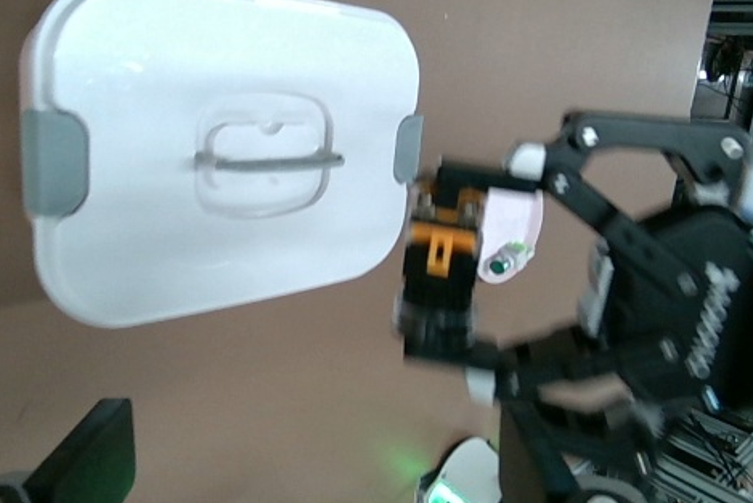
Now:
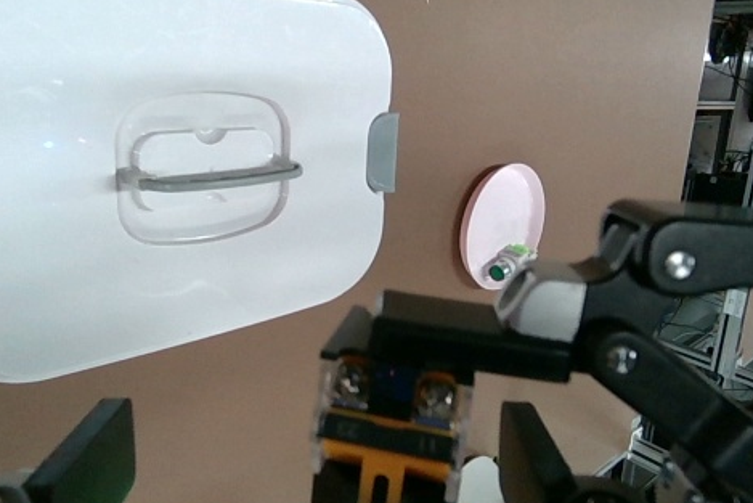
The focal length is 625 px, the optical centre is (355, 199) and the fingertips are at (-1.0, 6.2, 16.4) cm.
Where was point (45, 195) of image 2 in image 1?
[141, 171]
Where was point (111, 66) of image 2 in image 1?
[197, 67]
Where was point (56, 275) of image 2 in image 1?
[145, 238]
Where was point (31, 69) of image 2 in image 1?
[139, 68]
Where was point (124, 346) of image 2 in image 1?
[193, 301]
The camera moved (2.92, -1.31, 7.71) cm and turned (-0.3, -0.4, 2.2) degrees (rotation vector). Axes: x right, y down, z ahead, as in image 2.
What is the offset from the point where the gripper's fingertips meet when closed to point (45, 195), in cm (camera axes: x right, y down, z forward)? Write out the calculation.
Same point in image 1: (141, 171)
Lens distortion: small
With the camera's turn undone = (141, 171) rotated by (0.3, 0.4, -2.2) degrees = (145, 176)
Parallax in x = 145 - 45 = 100 px
Pixels from centre = 145 - 355 = -210 px
Depth = (focal length · move right - pixels from centre · move ahead) / parallax = (625 · 2.92 - (-210) · 7.71) / 100 = (1825 - (-1619.1)) / 100 = 3444.1 / 100 = 34.4 cm
Right of the camera = (x - centre x) · depth / focal length = (45 - 355) · 34.4 / 625 = -17.1 cm
Down from the camera = (y - centre y) · depth / focal length = (195 - 199) · 34.4 / 625 = -0.2 cm
From the fingertips = (right, down, depth) - fingertips = (-17.1, -0.2, 34.4) - (-1.0, 6.2, 16.4) = (-16.1, -6.4, 18.0) cm
Would the fingertips close on that exact spot? no
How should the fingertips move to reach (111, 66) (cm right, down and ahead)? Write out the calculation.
Same point in image 1: (197, 67)
Lens distortion: small
With the camera's turn undone = (197, 67) rotated by (0.3, 0.4, -2.2) degrees = (196, 70)
Parallax in x = 196 - 111 = 85 px
Pixels from centre = 196 - 355 = -159 px
Depth = (focal length · move right - pixels from centre · move ahead) / parallax = (625 · 2.92 - (-159) · 7.71) / 85 = (1825 - (-1225.89)) / 85 = 3050.89 / 85 = 35.9 cm
Right of the camera = (x - centre x) · depth / focal length = (111 - 355) · 35.9 / 625 = -14.0 cm
Down from the camera = (y - centre y) · depth / focal length = (66 - 199) · 35.9 / 625 = -7.6 cm
From the fingertips = (right, down, depth) - fingertips = (-14.0, -7.6, 35.9) - (-1.0, 6.2, 16.4) = (-13.0, -13.8, 19.5) cm
Would the fingertips close on that exact spot? no
